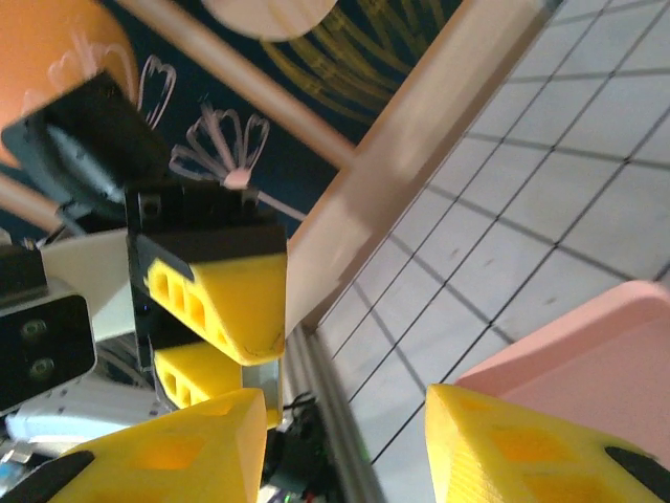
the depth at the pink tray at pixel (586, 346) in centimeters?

32 cm

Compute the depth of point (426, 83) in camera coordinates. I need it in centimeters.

70 cm

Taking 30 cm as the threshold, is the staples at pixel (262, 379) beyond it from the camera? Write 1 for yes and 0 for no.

0

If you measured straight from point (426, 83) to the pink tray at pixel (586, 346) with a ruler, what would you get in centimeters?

53 cm

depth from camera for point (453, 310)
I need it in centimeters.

47 cm

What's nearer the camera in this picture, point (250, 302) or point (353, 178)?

point (250, 302)

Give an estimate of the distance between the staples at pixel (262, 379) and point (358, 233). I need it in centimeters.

62 cm

